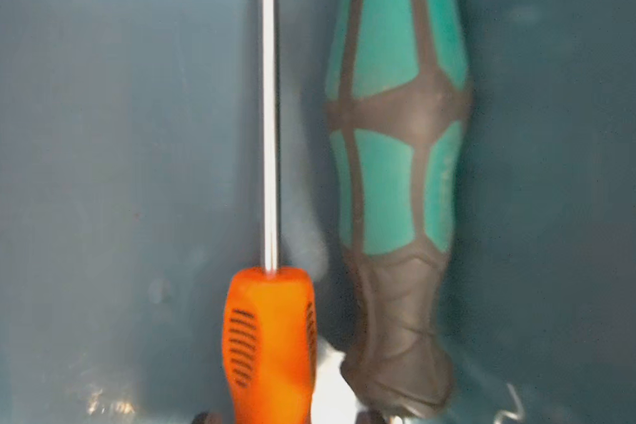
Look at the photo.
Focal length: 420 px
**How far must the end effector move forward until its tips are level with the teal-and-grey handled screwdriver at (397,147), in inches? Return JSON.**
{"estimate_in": 0.6}

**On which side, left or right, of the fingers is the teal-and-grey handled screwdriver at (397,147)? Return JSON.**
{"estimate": "right"}

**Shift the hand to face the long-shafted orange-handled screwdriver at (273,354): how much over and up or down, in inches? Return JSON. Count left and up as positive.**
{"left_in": -0.1, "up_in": 0.7}

